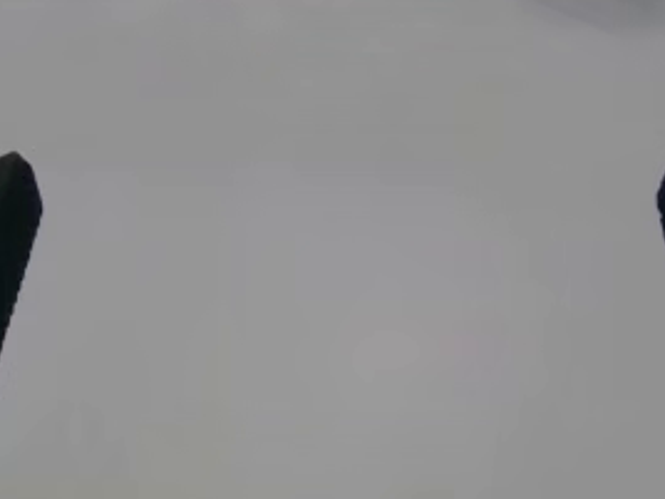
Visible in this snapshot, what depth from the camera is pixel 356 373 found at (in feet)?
0.891

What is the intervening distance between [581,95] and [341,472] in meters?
0.249

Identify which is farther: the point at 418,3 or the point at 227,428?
the point at 418,3

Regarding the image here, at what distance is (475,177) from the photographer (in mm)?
351

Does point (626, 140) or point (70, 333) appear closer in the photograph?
point (70, 333)

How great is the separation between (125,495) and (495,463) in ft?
0.369

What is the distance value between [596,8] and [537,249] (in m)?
0.217

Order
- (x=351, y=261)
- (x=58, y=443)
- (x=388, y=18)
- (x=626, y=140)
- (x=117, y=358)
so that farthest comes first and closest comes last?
(x=388, y=18) > (x=626, y=140) > (x=351, y=261) > (x=117, y=358) > (x=58, y=443)

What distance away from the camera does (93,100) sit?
0.356 metres

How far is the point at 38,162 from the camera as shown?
322 millimetres

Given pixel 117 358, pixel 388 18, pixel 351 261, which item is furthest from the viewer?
pixel 388 18

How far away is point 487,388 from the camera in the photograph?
27.5 centimetres

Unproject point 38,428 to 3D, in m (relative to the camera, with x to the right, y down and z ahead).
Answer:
(-0.089, 0.054, 0.242)

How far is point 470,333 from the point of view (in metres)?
0.290

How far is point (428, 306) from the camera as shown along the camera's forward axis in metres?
0.296

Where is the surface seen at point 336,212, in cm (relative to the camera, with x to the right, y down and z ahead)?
(0.1, -1.5, 32.5)

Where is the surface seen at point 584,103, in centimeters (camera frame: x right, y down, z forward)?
(12.4, -7.3, 40.3)

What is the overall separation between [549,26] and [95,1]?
0.249 metres

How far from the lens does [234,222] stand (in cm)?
31.4

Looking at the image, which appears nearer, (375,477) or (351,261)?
(375,477)

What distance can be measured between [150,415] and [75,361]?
0.032m

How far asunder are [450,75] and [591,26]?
110 mm

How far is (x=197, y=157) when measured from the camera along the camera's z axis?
33.8 cm
